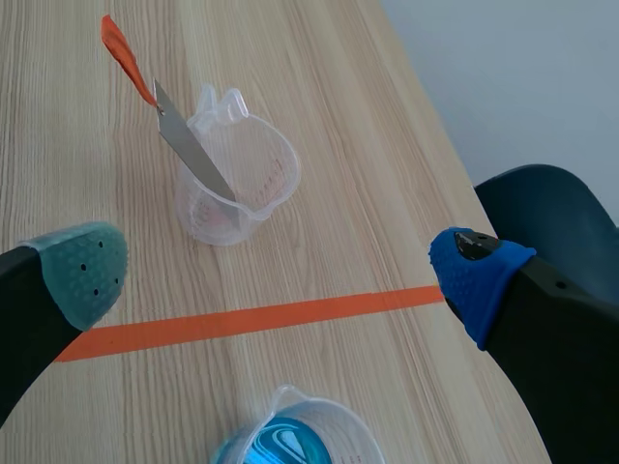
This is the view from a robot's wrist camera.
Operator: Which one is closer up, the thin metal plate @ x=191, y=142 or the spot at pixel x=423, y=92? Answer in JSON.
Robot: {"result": "thin metal plate @ x=191, y=142"}
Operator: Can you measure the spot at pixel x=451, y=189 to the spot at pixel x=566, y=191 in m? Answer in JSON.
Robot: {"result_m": 0.190}
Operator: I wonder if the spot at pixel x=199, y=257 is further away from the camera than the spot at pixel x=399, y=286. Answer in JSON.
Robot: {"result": false}
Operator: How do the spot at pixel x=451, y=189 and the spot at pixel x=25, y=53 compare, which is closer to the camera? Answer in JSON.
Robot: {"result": "spot at pixel x=25, y=53"}
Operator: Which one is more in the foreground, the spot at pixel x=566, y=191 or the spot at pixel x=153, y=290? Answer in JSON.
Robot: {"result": "spot at pixel x=153, y=290"}
